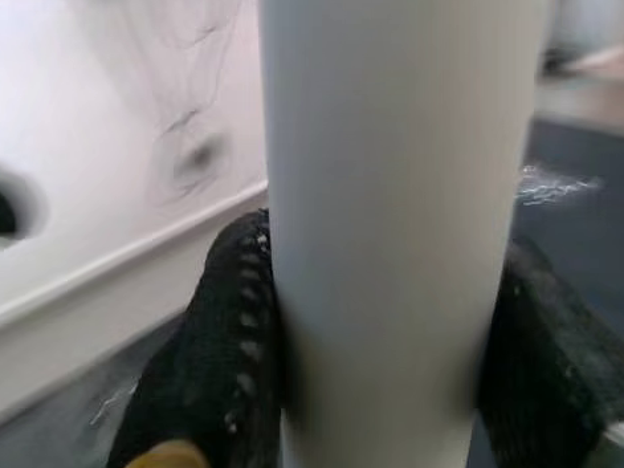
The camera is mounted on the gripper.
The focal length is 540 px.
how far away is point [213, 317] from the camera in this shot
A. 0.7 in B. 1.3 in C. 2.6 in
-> C. 2.6 in
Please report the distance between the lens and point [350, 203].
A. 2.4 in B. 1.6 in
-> A. 2.4 in
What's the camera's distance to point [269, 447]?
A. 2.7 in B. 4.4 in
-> A. 2.7 in
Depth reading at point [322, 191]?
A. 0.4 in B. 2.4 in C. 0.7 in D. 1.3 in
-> B. 2.4 in
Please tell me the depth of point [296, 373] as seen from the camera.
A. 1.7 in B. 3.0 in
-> B. 3.0 in
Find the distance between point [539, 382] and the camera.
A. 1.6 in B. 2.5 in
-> B. 2.5 in
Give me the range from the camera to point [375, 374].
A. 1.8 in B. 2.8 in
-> B. 2.8 in
